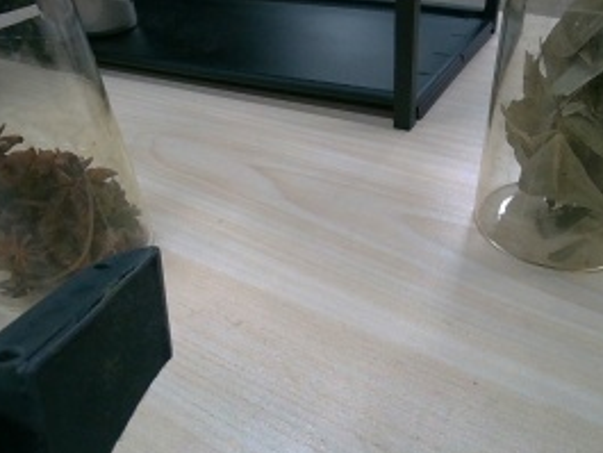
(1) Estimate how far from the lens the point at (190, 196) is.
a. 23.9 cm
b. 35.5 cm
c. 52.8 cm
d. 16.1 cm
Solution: a
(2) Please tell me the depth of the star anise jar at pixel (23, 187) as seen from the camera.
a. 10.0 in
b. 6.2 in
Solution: b
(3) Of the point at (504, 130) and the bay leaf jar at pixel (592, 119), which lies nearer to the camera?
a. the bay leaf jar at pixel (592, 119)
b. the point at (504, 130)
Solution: a
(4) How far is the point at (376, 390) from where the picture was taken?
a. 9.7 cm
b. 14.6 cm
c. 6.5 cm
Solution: b
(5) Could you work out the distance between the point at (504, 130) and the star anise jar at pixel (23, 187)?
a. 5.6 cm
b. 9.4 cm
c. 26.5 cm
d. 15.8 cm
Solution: d
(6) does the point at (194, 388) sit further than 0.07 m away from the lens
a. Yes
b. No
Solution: a
